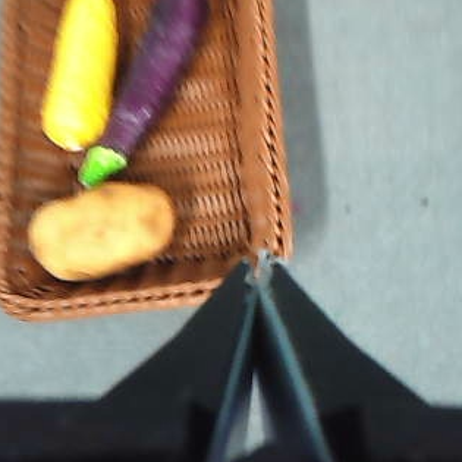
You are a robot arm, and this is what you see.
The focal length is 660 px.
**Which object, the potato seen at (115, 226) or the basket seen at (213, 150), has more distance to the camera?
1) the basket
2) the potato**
1

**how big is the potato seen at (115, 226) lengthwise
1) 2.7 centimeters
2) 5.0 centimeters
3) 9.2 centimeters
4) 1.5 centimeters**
3

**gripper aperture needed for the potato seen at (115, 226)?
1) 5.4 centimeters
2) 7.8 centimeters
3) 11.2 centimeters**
1

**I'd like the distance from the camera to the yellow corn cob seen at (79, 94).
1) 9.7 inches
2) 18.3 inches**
2

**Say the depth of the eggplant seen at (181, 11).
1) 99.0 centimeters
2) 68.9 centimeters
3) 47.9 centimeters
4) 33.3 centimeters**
3

